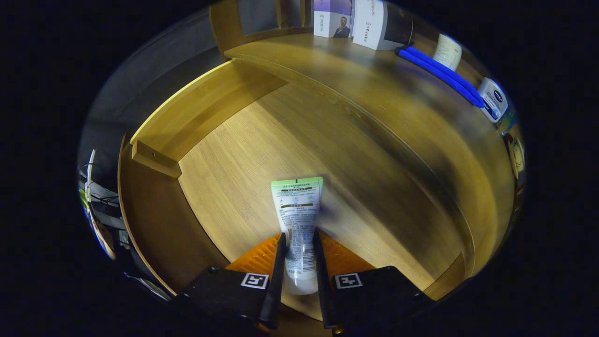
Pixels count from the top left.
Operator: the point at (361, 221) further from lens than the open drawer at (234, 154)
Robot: Nope.
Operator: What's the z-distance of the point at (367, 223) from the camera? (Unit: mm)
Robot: The depth is 149 mm.
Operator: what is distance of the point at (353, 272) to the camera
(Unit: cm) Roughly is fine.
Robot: Its depth is about 6 cm.
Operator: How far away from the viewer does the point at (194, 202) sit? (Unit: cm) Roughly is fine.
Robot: Depth: 16 cm.
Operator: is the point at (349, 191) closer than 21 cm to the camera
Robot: Yep.
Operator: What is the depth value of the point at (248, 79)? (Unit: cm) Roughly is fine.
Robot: I'd say 16 cm.
